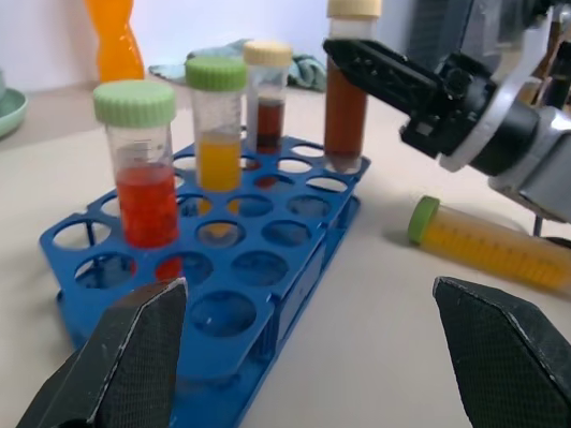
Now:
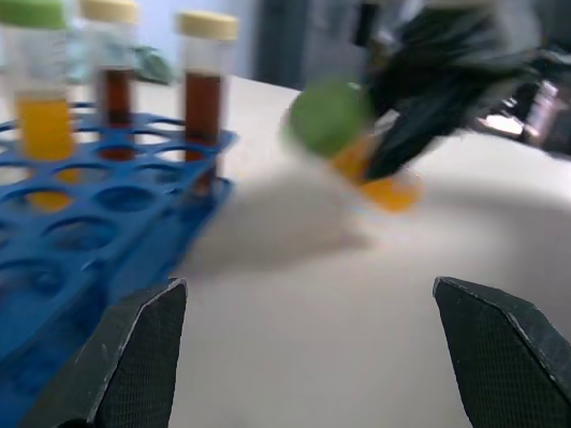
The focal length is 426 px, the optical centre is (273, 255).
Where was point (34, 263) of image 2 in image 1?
[228, 294]
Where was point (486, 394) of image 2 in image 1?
on the gripper
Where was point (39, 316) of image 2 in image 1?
[240, 343]
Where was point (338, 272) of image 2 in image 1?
hidden
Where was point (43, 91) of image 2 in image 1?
[223, 137]
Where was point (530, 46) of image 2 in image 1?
out of view
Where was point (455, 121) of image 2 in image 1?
out of view
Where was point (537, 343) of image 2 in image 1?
on the gripper
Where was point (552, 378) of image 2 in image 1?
on the gripper
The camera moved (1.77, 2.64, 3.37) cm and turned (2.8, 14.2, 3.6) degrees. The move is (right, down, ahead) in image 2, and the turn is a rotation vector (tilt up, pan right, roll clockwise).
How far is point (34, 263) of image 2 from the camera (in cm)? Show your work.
Same point in image 1: (228, 294)
Lens distortion: small
With the camera's turn undone = (228, 294) rotated by (-2.8, -14.2, -3.6) degrees = (119, 325)
Disparity in x = 119 - 34 = 85 px
Pixels from centre = 119 - 273 = -154 px
Depth = (focal length × move right - pixels from centre × move ahead) / disparity = (426 × 1.77 - (-154) × 3.37) / 85 = (754.02 - (-518.98)) / 85 = 1273 / 85 = 15.0 cm
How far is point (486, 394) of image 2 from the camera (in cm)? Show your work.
Same point in image 1: it moves with the camera, so can't triangulate
Estimated depth ≈ 7.8 cm
